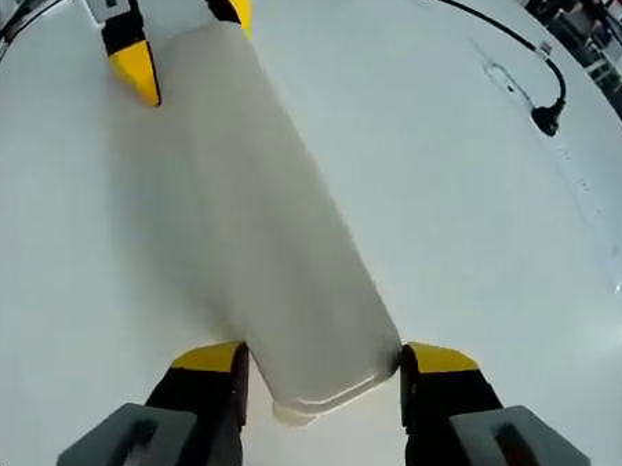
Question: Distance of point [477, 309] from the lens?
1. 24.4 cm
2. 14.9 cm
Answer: 2.

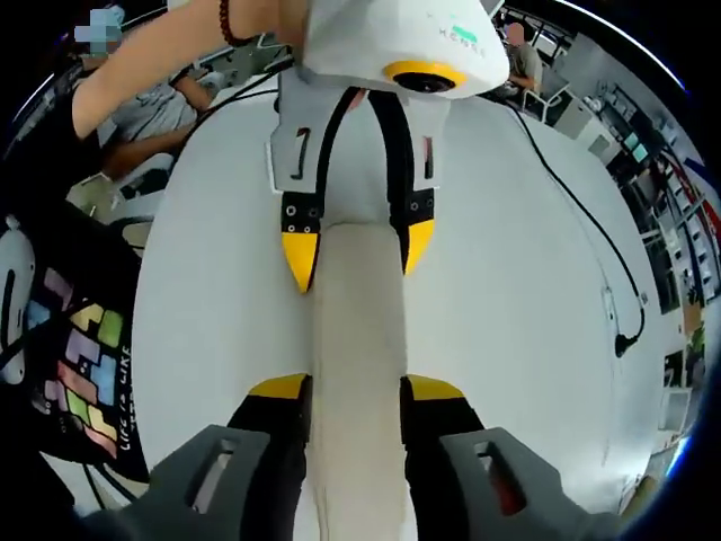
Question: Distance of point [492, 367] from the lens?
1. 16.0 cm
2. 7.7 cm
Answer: 1.

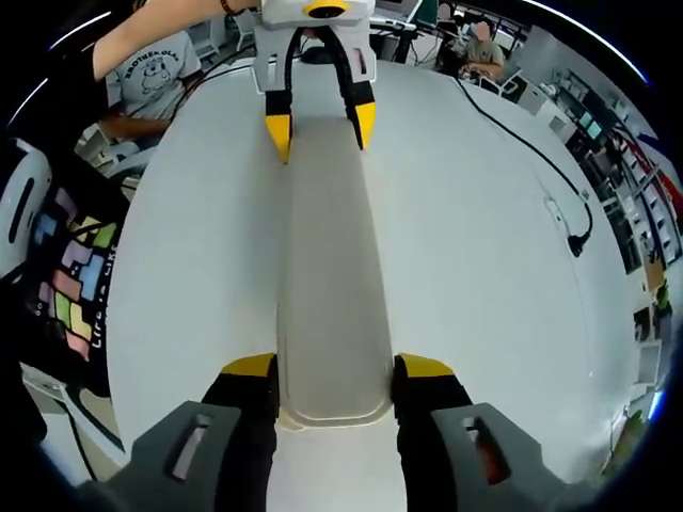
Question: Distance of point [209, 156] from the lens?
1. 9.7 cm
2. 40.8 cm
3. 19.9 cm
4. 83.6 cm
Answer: 3.

